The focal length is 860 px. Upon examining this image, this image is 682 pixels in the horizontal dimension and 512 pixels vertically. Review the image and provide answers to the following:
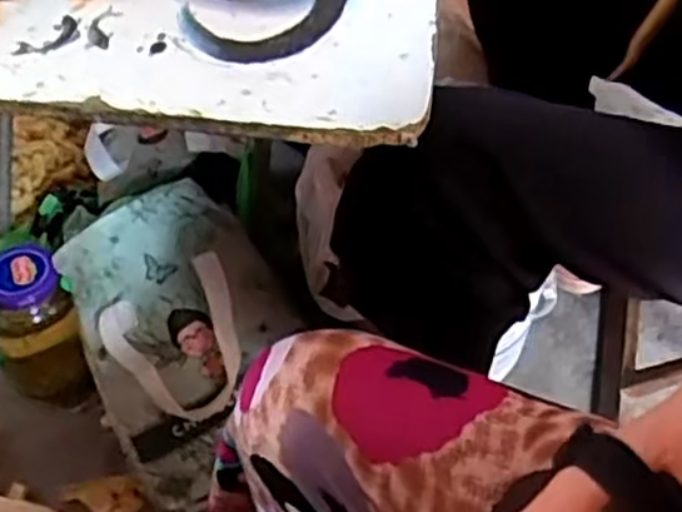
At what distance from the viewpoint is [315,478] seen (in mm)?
460

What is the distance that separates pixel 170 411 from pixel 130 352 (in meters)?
0.07

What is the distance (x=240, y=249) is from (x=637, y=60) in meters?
0.44

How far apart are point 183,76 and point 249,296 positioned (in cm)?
31.6

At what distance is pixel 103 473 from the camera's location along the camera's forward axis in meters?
0.92

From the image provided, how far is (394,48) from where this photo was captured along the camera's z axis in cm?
59.0

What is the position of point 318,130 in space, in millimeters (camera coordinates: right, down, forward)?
(-14, -79, 534)

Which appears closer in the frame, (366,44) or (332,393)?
(332,393)

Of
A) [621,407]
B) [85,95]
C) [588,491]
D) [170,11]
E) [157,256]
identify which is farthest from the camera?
[621,407]

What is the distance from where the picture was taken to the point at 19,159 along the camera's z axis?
1124 mm

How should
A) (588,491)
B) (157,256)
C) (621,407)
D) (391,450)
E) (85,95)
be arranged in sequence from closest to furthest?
(588,491) → (391,450) → (85,95) → (157,256) → (621,407)

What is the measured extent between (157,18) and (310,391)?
30.4 centimetres

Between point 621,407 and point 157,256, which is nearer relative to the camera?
point 157,256

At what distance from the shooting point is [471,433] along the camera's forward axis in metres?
0.45

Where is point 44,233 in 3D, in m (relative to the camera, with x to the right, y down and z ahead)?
(-0.332, -0.026, 0.972)

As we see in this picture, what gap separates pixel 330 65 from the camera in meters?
0.57

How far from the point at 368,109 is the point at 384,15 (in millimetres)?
99

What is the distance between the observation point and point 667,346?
3.393ft

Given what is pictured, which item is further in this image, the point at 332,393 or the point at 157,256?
the point at 157,256

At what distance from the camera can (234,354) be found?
82.8 centimetres

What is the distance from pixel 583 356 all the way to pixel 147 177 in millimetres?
547

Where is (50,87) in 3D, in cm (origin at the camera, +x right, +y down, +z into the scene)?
(-19.0, -11.1, 56.0)

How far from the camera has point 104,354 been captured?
83.9 cm
